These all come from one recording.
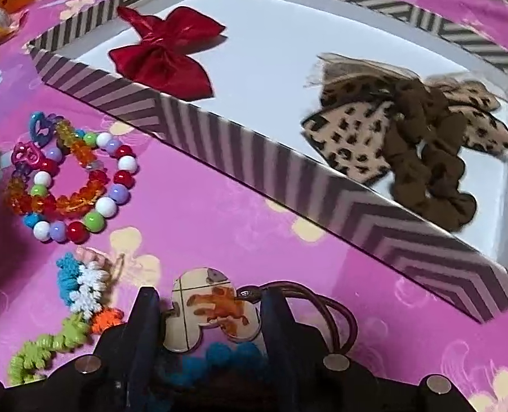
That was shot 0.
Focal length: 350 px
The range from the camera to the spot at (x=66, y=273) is 13 cm.
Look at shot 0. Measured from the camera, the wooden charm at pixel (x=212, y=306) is 12 cm away.
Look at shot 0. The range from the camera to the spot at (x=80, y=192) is 15 cm.
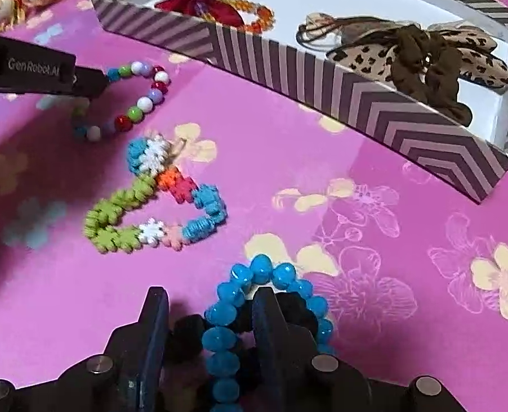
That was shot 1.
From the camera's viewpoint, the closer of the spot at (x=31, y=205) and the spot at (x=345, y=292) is the spot at (x=345, y=292).
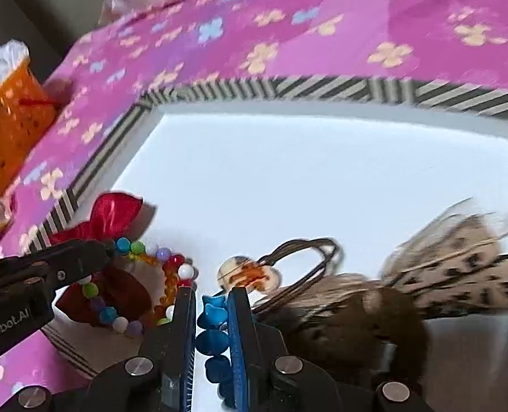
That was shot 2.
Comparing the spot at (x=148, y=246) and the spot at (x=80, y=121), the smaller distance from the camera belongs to the spot at (x=148, y=246).
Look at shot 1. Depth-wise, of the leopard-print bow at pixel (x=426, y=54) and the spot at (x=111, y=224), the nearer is the spot at (x=111, y=224).
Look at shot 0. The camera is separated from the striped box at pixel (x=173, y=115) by 15 cm.
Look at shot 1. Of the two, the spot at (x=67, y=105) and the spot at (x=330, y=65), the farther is the spot at (x=67, y=105).
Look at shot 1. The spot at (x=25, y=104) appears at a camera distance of 22 cm.
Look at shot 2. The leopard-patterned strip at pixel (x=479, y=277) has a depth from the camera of 12 cm.
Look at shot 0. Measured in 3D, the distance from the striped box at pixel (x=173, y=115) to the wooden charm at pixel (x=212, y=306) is 9 cm.
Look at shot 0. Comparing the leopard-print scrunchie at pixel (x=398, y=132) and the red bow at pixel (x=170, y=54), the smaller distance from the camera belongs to the leopard-print scrunchie.
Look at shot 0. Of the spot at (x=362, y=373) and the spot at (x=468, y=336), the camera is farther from the spot at (x=468, y=336).
